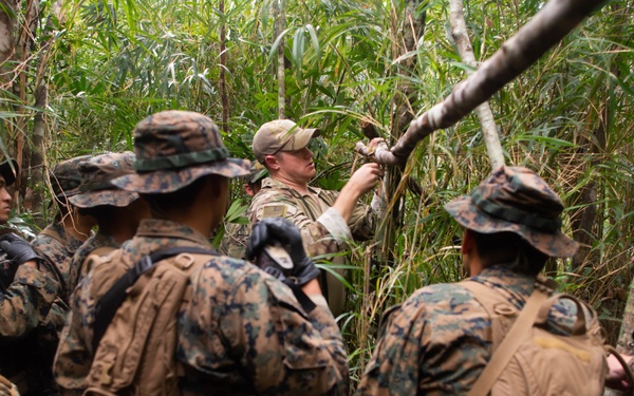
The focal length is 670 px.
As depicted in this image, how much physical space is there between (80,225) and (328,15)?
214 centimetres

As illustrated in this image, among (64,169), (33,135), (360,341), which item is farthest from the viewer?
(33,135)

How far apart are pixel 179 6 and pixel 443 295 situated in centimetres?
413

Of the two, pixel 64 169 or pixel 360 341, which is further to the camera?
pixel 64 169

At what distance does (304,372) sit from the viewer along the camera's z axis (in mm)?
1750

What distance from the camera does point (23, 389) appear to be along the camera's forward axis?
302cm

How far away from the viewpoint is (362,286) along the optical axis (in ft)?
10.7

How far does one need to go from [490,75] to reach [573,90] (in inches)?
77.0

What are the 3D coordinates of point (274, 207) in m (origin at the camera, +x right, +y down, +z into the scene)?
(-0.23, 0.05, 3.63)

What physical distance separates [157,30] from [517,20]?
2.90 meters

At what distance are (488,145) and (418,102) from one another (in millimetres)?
890

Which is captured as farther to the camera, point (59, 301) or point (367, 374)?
point (59, 301)

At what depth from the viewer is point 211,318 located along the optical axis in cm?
172

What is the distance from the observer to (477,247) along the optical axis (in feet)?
6.51

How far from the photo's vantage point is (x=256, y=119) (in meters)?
4.69

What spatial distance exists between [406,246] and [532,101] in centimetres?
108

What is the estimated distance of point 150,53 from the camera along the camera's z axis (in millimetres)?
4762

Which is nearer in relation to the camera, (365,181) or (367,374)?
(367,374)

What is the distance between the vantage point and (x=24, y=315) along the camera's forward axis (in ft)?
9.25

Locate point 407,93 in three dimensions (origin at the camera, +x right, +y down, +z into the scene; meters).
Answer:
(0.43, -0.50, 3.19)

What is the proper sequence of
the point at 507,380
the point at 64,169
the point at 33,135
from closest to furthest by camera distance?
the point at 507,380, the point at 64,169, the point at 33,135

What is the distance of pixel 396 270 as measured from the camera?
2.82m

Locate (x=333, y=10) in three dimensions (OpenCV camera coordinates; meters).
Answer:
(0.10, -1.19, 4.26)
